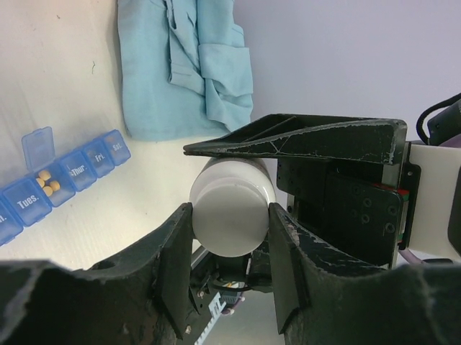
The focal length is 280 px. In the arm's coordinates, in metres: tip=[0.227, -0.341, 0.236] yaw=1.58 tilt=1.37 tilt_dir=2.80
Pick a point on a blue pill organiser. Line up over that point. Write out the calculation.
Blue pill organiser: at (24, 203)
Where the gripper would land: (32, 227)
Gap right in the image: about -0.011 m
Gap up in the image: about 0.019 m
Image right, in the arm's axes = (cos(yaw), sin(yaw)) = (cos(1.58), sin(1.58)) = (-0.009, 1.000)
Image up, in the arm's axes = (-sin(yaw), cos(yaw)) = (-1.000, -0.009)
Move = gap right * image right + gap up * image up = -0.011 * (-0.009, 1.000) + 0.019 * (-1.000, -0.009) = (-0.019, -0.011) m
Goal = tip + move = (0.227, -0.341) + (-0.019, -0.011) = (0.208, -0.352) m
Distance to move = sqrt((-0.019)^2 + (-0.011)^2) = 0.022 m
Lined up before the move (within 0.02 m)? 0.022 >= 0.02, so no
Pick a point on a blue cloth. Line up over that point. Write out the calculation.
Blue cloth: at (188, 83)
Where the gripper would land: (32, 227)
Gap right in the image: about 0.200 m
Gap up in the image: about 0.263 m
Image right, in the arm's axes = (cos(yaw), sin(yaw)) = (cos(1.58), sin(1.58)) = (-0.009, 1.000)
Image up, in the arm's axes = (-sin(yaw), cos(yaw)) = (-1.000, -0.009)
Move = gap right * image right + gap up * image up = 0.200 * (-0.009, 1.000) + 0.263 * (-1.000, -0.009) = (-0.265, 0.198) m
Goal = tip + move = (0.227, -0.341) + (-0.265, 0.198) = (-0.038, -0.143) m
Distance to move = sqrt((-0.265)^2 + 0.198^2) = 0.331 m
Lined up before the move (within 0.02 m)? 0.331 >= 0.02, so no
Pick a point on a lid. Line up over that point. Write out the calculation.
Lid: at (37, 143)
Where the gripper would land: (32, 227)
Gap right in the image: about -0.018 m
Gap up in the image: about 0.068 m
Image right, in the arm's axes = (cos(yaw), sin(yaw)) = (cos(1.58), sin(1.58)) = (-0.009, 1.000)
Image up, in the arm's axes = (-sin(yaw), cos(yaw)) = (-1.000, -0.009)
Move = gap right * image right + gap up * image up = -0.018 * (-0.009, 1.000) + 0.068 * (-1.000, -0.009) = (-0.068, -0.019) m
Goal = tip + move = (0.227, -0.341) + (-0.068, -0.019) = (0.159, -0.360) m
Distance to move = sqrt((-0.068)^2 + (-0.019)^2) = 0.071 m
Lined up before the move (within 0.02 m)? 0.071 >= 0.02, so no
